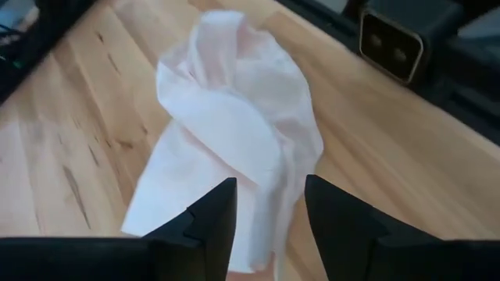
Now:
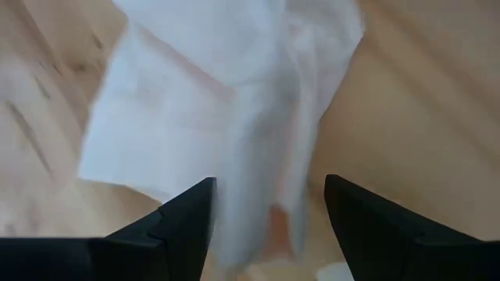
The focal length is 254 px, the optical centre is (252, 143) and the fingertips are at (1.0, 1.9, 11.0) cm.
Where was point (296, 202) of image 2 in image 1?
[280, 251]
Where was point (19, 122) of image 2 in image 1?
[71, 185]
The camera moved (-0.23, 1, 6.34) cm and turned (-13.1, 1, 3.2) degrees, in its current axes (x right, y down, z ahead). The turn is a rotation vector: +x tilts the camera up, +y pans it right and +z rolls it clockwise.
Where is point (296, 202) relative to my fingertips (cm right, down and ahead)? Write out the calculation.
Same point in image 1: (280, 251)
Lens distortion: small
With the camera's turn undone = (280, 251) rotated by (13.1, -1, -3.2) degrees = (278, 186)
Shift in x = 278 - 296 = -18 px
Pixels from centre = 278 - 252 = 26 px
Depth = (focal length · move right - pixels from centre · move ahead) / shift = (254 · (-0.23) - 26 · 6.34) / (-18) = (-58.42 - 164.84) / (-18) = -223.26 / (-18) = 12.4 cm
Right of the camera = (x - centre x) · depth / focal length = (296 - 252) · 12.4 / 254 = 2.1 cm
Down from the camera = (y - centre y) · depth / focal length = (202 - 143) · 12.4 / 254 = 2.9 cm
From the fingertips = (right, down, depth) - fingertips = (2.1, 2.9, 12.4) - (1.0, 1.9, 11.0) = (1.1, 1.0, 1.4) cm
Between the fingers? maybe
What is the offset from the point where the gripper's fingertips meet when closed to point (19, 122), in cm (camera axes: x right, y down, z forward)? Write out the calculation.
Same point in image 1: (71, 185)
Lens distortion: small
With the camera's turn undone = (71, 185) rotated by (13.1, -1, -3.2) degrees = (68, 137)
Shift in x = 68 - 19 = 49 px
Pixels from centre = 68 - 252 = -184 px
Depth = (focal length · move right - pixels from centre · move ahead) / shift = (254 · (-0.23) - (-184) · 6.34) / 49 = (-58.42 - (-1166.56)) / 49 = 1108.14 / 49 = 22.6 cm
Right of the camera ≈ -21.0 cm
Down from the camera ≈ -1.8 cm
From the fingertips = (right, down, depth) - fingertips = (-21.0, -1.8, 22.6) - (1.0, 1.9, 11.0) = (-22.0, -3.7, 11.6) cm
Between the fingers? no
